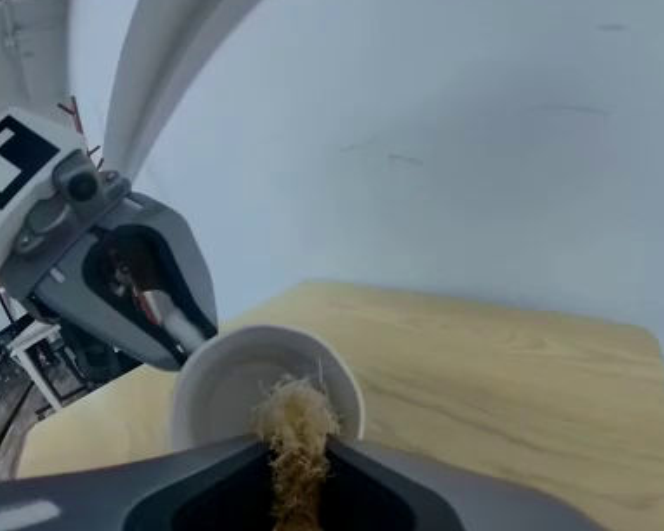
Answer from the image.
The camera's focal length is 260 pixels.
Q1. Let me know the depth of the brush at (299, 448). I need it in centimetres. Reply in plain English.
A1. From the lens, the brush at (299, 448) is about 8.3 centimetres away.

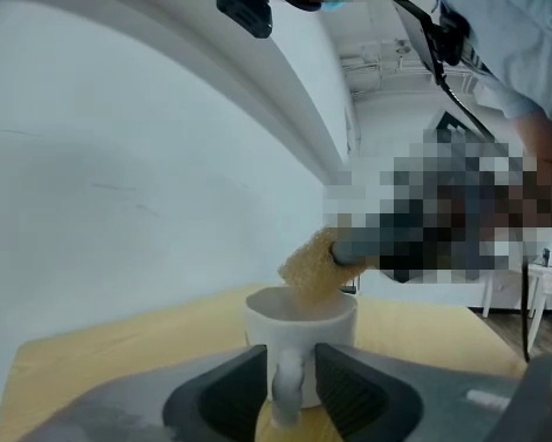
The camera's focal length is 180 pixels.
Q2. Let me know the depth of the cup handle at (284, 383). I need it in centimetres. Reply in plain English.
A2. From the lens, the cup handle at (284, 383) is about 7.3 centimetres away.

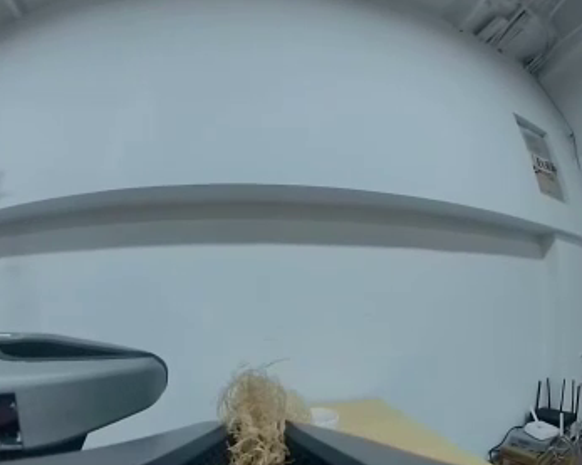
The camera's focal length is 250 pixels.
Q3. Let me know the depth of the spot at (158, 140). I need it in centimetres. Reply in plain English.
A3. From the lens, the spot at (158, 140) is about 79.8 centimetres away.

